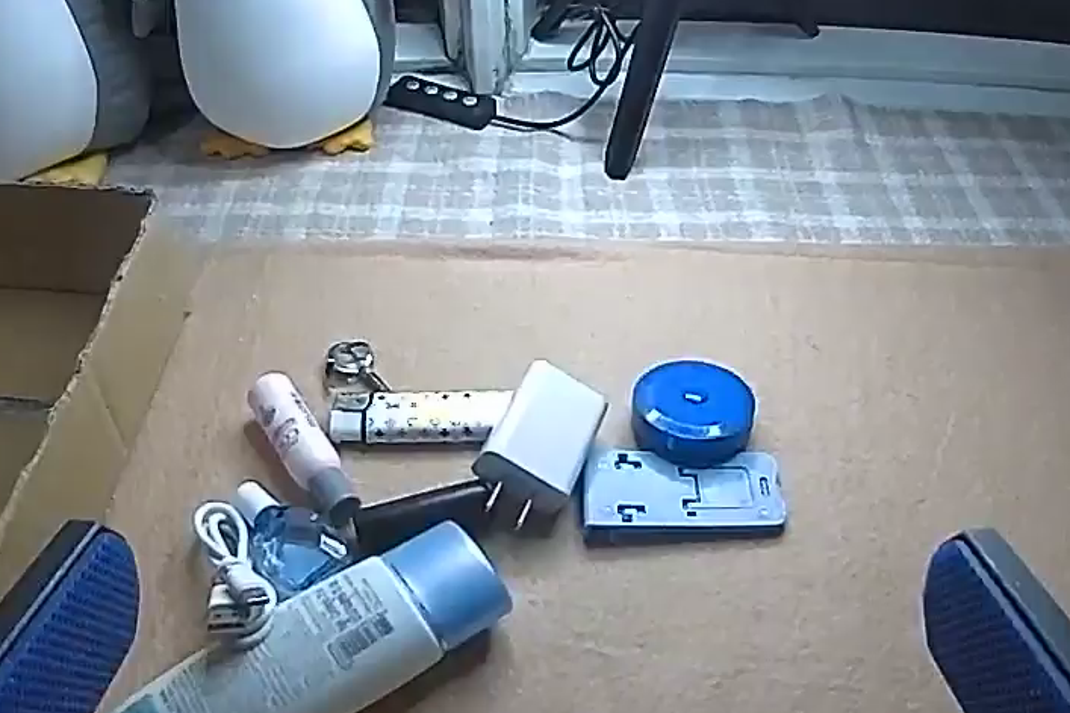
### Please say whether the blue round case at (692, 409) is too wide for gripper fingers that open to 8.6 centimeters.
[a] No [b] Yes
a

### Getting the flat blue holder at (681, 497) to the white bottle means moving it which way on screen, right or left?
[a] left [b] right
a

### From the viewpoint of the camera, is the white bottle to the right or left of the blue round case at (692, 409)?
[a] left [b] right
a

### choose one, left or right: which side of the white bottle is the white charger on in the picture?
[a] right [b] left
a

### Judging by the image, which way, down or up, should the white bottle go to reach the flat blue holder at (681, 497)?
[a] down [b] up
b

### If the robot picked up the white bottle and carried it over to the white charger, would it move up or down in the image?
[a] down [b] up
b

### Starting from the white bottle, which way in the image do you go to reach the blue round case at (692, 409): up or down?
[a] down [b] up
b

